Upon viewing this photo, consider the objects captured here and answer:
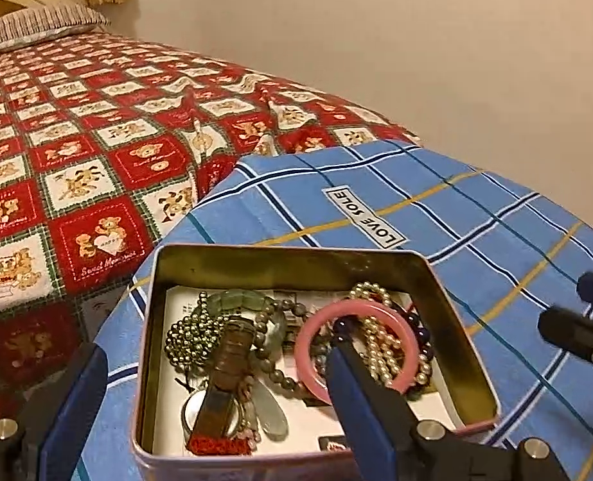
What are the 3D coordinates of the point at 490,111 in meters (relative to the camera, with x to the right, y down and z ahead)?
(0.721, -0.455, 1.256)

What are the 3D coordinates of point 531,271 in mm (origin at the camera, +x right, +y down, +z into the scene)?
(253, 31, 366)

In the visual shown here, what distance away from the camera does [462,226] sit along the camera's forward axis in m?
0.411

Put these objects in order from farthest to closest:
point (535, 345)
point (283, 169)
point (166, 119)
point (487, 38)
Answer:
point (487, 38), point (166, 119), point (283, 169), point (535, 345)

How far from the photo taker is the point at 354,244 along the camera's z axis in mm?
361

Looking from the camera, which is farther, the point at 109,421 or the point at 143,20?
the point at 143,20

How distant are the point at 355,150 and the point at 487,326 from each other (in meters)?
0.279

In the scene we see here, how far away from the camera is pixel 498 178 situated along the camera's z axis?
0.508m

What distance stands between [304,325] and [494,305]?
190mm

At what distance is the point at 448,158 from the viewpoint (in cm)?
51.9

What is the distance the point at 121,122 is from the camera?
1.745ft

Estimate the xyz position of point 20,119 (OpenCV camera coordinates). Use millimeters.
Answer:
(-493, -230, 569)

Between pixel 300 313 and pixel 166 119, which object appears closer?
pixel 300 313

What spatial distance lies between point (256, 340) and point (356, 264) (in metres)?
0.102

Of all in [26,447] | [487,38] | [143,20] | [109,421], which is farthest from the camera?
[143,20]

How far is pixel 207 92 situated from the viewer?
0.680 m

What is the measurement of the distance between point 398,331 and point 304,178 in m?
0.215

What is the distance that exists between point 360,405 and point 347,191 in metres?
0.346

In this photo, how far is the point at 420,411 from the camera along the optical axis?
0.232 metres

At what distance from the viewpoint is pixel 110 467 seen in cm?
16.8

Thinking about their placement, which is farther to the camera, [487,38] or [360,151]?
[487,38]

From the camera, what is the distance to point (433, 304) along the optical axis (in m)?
0.283

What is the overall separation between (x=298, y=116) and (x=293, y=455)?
0.520 m
